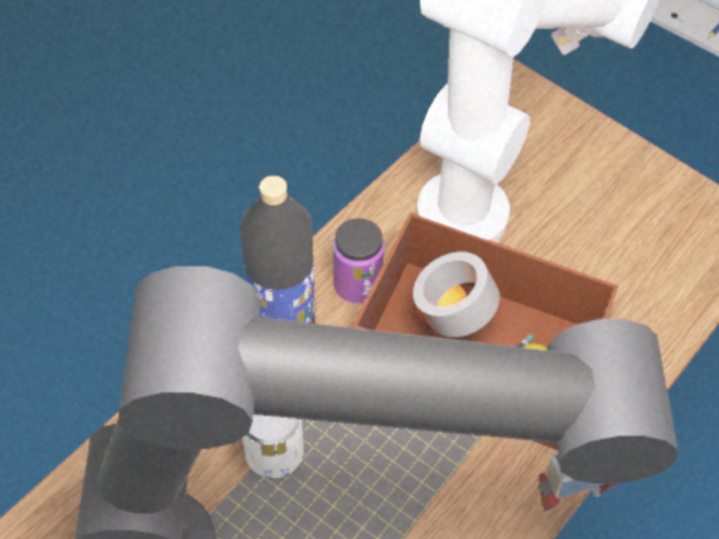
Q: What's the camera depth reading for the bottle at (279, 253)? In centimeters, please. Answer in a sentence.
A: In this image, the depth of the bottle at (279, 253) is roughly 132 centimetres.
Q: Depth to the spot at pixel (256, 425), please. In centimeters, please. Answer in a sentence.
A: Measured from the camera, the spot at pixel (256, 425) is 133 centimetres away.
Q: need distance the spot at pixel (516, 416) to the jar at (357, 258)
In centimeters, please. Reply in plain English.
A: Straight-line distance, the spot at pixel (516, 416) to the jar at (357, 258): 54 centimetres.
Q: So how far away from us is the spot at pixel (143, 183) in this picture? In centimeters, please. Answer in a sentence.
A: Looking through the camera, the spot at pixel (143, 183) is about 286 centimetres away.
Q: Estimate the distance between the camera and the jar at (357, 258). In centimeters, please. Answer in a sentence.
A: The distance from the camera to the jar at (357, 258) is 146 centimetres.
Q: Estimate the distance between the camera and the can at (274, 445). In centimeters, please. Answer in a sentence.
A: The can at (274, 445) is at a depth of 132 centimetres.
